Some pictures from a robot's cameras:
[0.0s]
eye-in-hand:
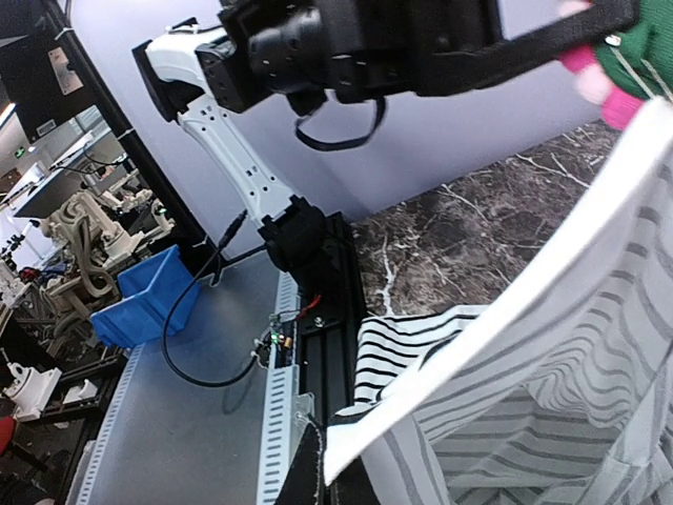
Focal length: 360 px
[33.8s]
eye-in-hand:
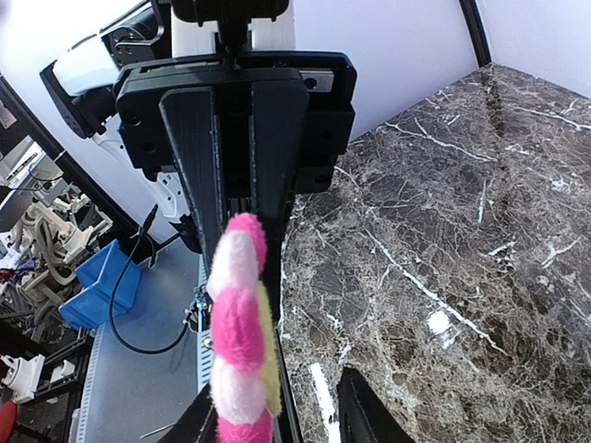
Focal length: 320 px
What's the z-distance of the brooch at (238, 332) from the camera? Around 2.2 inches.
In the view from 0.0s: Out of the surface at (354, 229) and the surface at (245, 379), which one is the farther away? The surface at (354, 229) is further away.
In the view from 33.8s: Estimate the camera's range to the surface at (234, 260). That's 2.7 inches.
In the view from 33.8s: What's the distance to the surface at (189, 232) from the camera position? Approximately 19.5 inches.
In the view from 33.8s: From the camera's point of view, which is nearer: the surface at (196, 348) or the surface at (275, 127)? the surface at (275, 127)
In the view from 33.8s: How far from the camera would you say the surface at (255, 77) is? Roughly 4.1 inches from the viewpoint.
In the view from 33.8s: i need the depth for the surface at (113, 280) Its depth is about 25.8 inches.
